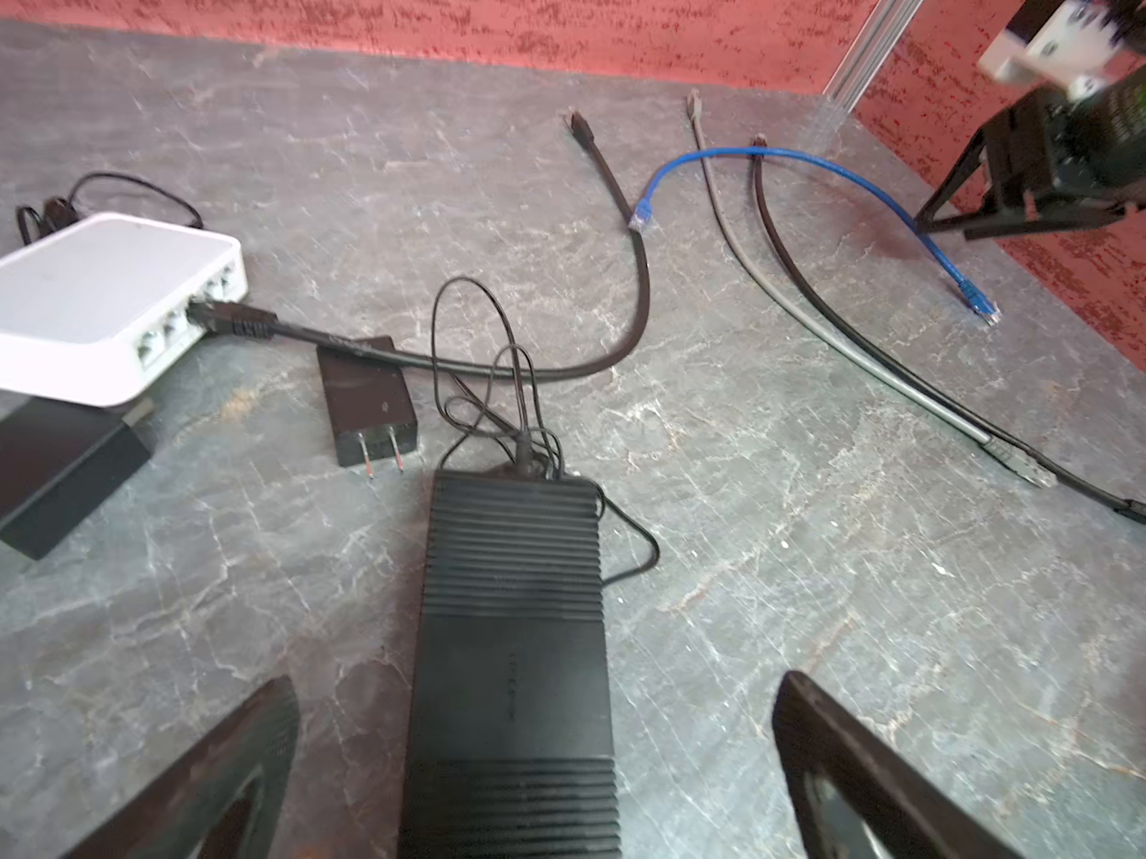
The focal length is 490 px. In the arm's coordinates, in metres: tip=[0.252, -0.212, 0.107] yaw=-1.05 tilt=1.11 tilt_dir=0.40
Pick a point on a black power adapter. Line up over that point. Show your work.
Black power adapter: pixel (370, 406)
Going straight down, the gripper lands at: (480, 743)
Gap right in the picture ≈ -0.054 m
Gap up in the picture ≈ 0.117 m
Picture right, in the arm's axes = (cos(yaw), sin(yaw)) = (cos(-1.05), sin(-1.05)) = (0.498, -0.867)
Picture up, in the arm's axes = (-sin(yaw), cos(yaw)) = (0.867, 0.498)
Move = gap right × picture right + gap up × picture up = -0.054 × (0.498, -0.867) + 0.117 × (0.867, 0.498) = (0.075, 0.105) m
New position = tip + move = (0.252, -0.212) + (0.075, 0.105) = (0.327, -0.107) m
Distance to move = √(0.075² + 0.105²) = 0.129 m
Lined up already (within 0.02 m)? 0.129 ≥ 0.02, so no
